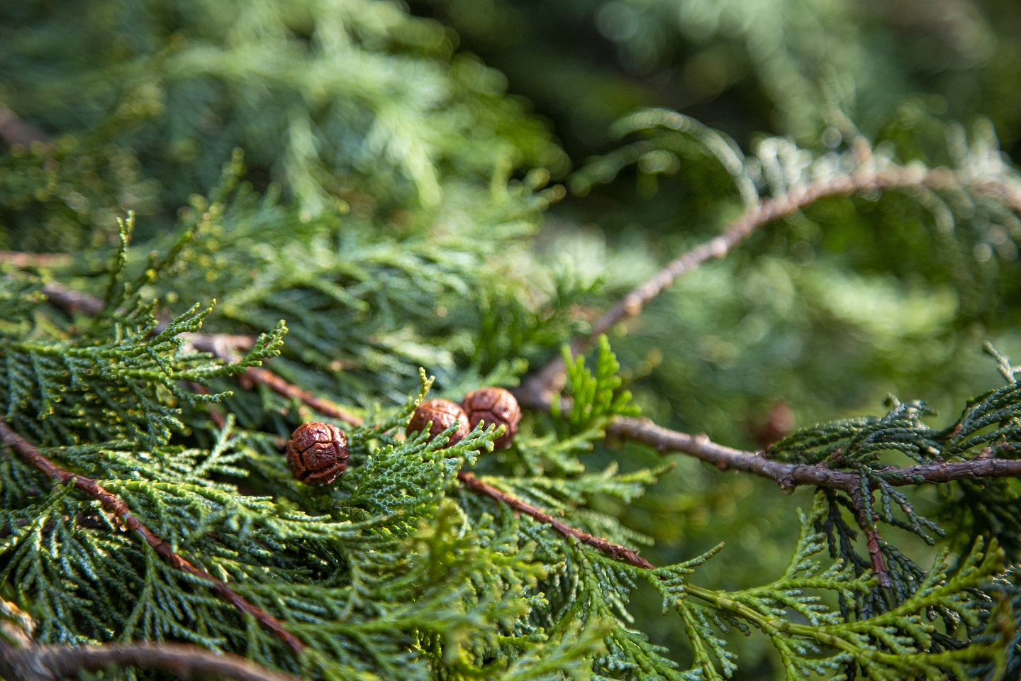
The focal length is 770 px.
I want to know how far the thin brown twig seen at x=218, y=351 is from the brown seed cone seen at x=317, y=452. Say it as you would aloud.
Answer: Three centimetres.
Tell me how far into the scene the brown seed cone seen at x=317, y=452 sits, measured from the camera. Say it as you would aloud.
Answer: Twelve centimetres.
